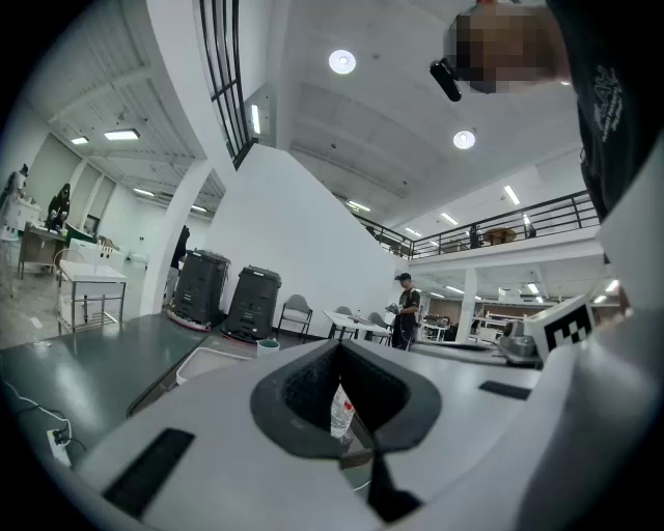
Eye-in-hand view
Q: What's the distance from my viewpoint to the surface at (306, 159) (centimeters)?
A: 561.9 centimeters
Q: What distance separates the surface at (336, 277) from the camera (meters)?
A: 3.086 meters
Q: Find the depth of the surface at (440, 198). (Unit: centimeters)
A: 493.7 centimeters
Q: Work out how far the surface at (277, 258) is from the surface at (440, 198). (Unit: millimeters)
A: 5919 millimeters
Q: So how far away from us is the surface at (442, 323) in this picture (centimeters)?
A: 676.4 centimeters
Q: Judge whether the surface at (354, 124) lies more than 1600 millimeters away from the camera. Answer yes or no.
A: Yes
